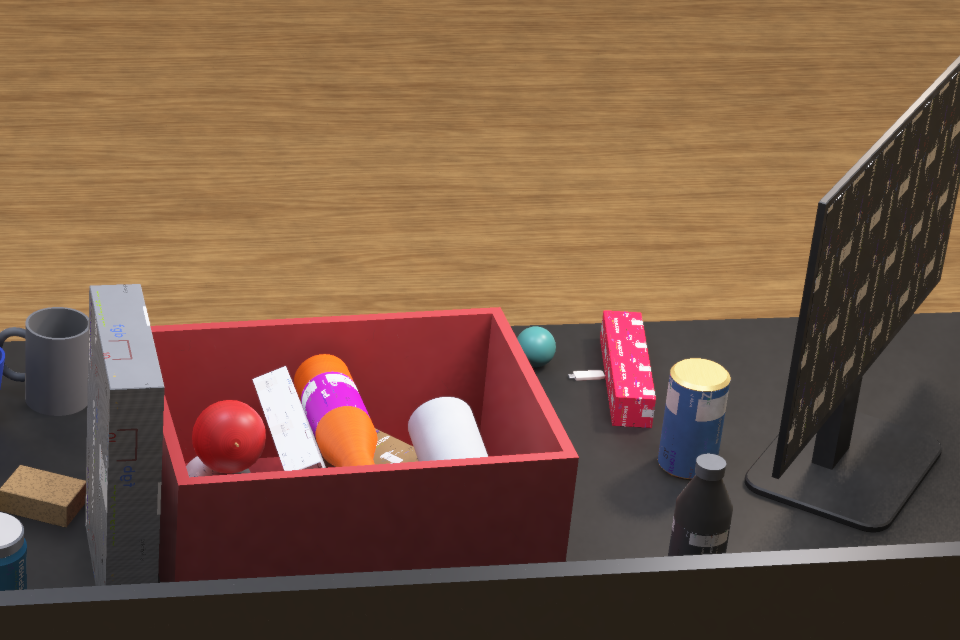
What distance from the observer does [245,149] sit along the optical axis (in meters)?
4.882

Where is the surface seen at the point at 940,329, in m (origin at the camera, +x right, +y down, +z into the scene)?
(0.568, 0.012, 3.275)

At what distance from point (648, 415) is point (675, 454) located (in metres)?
0.104

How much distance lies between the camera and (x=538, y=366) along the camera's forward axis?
309.6 centimetres

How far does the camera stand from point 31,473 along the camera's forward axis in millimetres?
2776

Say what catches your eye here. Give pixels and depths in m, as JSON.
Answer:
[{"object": "bottle", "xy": [335, 411], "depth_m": 2.705}, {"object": "box", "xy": [123, 438], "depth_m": 2.476}]

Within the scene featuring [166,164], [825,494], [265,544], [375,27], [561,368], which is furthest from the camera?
[375,27]

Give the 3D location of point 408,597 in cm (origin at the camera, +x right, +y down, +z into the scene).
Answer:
(-5.8, 22.6, 216.2)

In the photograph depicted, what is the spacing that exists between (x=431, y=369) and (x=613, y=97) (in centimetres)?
241.1

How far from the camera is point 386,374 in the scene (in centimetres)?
287.1

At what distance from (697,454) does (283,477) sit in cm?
55.4

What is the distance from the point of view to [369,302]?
4.430 metres

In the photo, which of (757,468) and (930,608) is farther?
(757,468)

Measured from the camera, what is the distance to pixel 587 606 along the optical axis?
2.206m

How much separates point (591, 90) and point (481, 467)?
2710mm

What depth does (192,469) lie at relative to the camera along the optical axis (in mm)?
2728

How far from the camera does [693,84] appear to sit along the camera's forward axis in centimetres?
530.9

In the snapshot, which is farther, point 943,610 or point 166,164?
point 166,164
